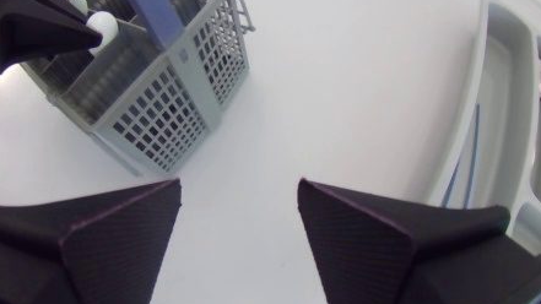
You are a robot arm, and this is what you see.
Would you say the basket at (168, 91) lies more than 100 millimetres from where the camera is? yes
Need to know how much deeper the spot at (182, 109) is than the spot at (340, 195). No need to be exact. It's 118 millimetres deeper.
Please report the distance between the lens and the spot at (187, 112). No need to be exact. Somewhere near 207 millimetres.
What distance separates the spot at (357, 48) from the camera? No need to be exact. Around 283 millimetres.
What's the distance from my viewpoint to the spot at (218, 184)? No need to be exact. About 240 millimetres.
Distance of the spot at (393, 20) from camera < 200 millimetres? no
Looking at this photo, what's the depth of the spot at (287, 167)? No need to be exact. 242 millimetres or so.
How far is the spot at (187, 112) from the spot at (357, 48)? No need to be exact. 197 millimetres
